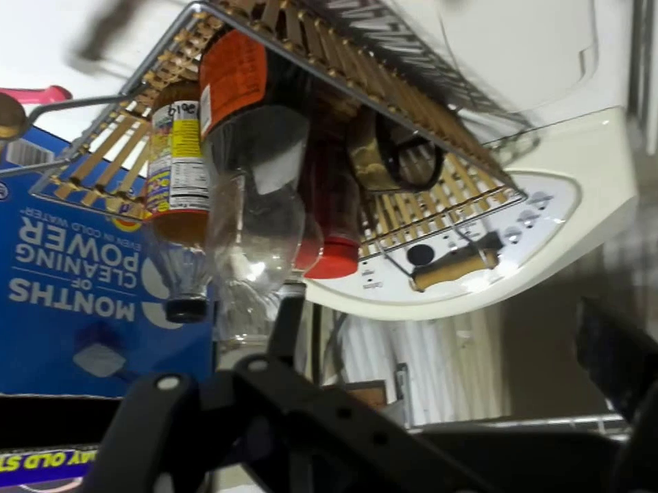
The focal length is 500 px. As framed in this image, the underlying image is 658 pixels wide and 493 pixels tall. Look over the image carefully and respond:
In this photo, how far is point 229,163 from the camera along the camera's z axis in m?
0.345

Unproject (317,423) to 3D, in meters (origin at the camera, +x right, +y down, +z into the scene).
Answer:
(-0.002, 0.031, 0.087)

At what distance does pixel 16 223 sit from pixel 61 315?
0.083m

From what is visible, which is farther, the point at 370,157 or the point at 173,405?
the point at 370,157

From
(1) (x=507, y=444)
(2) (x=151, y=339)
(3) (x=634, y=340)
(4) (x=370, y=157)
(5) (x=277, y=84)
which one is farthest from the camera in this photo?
(2) (x=151, y=339)

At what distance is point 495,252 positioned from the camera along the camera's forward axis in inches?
21.98

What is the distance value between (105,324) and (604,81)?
48.5 cm

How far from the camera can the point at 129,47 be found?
390 millimetres

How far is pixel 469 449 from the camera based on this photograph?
89mm

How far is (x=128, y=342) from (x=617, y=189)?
47.4cm

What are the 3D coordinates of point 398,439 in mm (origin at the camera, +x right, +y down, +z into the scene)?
(12, 32, 83)

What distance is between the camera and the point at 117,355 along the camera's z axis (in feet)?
1.519

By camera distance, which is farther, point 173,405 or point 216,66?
point 216,66

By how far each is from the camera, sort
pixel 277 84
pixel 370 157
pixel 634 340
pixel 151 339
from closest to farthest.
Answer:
1. pixel 634 340
2. pixel 277 84
3. pixel 370 157
4. pixel 151 339

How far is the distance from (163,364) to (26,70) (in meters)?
0.280

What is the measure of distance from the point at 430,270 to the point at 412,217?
92 mm

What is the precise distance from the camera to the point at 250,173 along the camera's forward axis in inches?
13.55

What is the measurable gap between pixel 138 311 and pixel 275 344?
1.326ft

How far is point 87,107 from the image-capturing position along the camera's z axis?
447mm

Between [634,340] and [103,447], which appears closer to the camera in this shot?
[103,447]

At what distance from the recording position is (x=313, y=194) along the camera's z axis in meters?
0.441

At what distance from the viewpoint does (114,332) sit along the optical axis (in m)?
0.466

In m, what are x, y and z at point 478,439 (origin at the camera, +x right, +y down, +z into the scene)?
(0.027, 0.036, 0.091)
